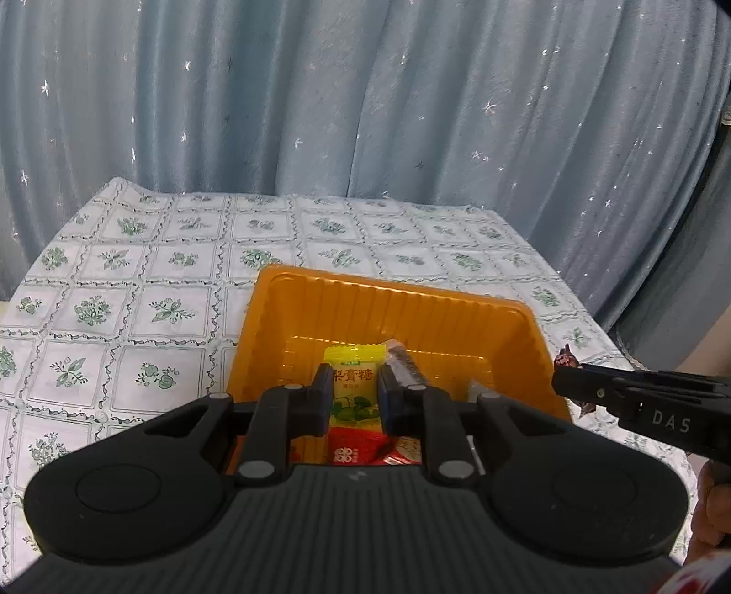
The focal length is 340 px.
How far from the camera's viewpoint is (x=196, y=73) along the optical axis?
422 mm

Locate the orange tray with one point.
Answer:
[392,297]

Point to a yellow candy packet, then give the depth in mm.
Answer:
(352, 389), 147 mm

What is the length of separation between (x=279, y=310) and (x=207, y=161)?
1.326ft

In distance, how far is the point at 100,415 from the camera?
0.703 ft

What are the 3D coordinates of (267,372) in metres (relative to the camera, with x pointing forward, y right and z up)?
(0.258, -0.070, -0.065)

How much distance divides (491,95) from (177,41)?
56.2cm

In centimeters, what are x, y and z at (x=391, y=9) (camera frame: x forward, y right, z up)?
(40.0, 5.5, 43.9)

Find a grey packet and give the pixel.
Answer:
[405, 365]

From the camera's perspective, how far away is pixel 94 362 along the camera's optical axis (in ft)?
0.81

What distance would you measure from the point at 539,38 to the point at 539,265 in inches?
17.52

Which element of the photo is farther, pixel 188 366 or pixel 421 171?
pixel 421 171

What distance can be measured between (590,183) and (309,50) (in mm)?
737

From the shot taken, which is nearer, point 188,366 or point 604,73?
point 188,366

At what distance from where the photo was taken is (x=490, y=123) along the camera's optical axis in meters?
0.57

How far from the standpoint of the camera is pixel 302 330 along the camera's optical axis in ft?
1.06

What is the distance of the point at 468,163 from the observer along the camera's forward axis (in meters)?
0.63

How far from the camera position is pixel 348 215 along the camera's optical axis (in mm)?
545

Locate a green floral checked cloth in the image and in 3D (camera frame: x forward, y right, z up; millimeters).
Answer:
[136,320], at (298, -226, -32)

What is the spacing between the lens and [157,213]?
1.483ft
